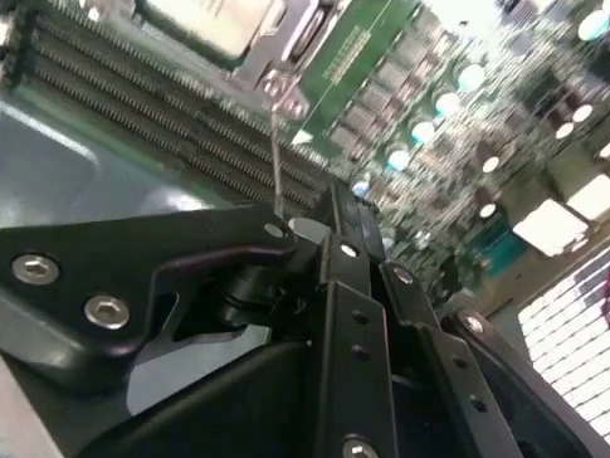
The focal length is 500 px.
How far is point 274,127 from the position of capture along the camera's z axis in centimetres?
20.7

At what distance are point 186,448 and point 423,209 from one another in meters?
0.18

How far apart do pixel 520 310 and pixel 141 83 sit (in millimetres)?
179

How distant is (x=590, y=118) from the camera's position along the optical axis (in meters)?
0.19

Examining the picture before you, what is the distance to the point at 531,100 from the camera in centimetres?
18.8

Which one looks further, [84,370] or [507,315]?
[507,315]

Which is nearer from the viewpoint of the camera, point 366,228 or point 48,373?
point 48,373

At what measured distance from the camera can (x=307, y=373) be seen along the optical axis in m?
0.08

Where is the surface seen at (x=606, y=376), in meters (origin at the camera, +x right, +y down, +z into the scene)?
(0.096, 0.047, 0.155)

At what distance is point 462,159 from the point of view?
0.680 feet

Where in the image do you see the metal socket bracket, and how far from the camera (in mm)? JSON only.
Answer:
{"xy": [313, 1], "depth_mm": 172}

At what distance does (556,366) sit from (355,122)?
0.381ft

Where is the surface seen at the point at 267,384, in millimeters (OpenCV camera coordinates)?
(-6, 25, 79)

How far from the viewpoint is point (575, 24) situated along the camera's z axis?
172 millimetres

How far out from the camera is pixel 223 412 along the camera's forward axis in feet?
0.23

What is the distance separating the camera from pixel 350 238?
134 millimetres

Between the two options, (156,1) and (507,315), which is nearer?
(156,1)

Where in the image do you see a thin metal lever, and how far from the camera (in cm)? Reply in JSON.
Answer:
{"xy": [277, 147], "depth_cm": 21.0}
